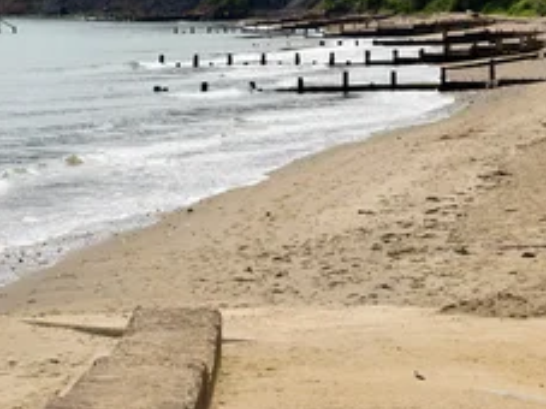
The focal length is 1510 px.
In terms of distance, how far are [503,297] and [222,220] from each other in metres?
8.66

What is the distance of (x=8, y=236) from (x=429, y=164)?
26.6 feet

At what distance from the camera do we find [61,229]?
23.1 meters

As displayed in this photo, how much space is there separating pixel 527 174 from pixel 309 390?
14743 millimetres

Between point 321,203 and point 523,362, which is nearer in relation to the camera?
point 523,362

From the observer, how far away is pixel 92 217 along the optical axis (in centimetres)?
2434

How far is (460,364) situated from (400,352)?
0.71 metres

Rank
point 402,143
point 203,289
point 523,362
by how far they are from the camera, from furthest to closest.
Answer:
point 402,143, point 203,289, point 523,362

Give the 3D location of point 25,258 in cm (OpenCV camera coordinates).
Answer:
(-331, 72, 2018)

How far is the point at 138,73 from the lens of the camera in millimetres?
71662

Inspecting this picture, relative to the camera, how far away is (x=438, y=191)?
23.1 metres

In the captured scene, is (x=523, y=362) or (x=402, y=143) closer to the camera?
(x=523, y=362)

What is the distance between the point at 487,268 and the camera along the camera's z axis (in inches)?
638

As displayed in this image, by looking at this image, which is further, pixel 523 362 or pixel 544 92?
pixel 544 92

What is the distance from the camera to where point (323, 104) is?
1911 inches

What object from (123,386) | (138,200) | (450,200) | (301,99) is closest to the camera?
(123,386)

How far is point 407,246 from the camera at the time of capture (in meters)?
18.3

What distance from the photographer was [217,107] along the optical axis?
48.9 metres

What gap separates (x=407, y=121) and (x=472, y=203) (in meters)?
19.5

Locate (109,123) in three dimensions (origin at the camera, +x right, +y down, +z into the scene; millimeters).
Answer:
(-4754, -2339, 43786)

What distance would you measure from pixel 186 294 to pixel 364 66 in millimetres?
50371

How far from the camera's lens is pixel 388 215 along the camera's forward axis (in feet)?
69.0

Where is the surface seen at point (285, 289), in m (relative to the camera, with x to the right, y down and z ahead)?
(0.13, 0.91, 16.25)
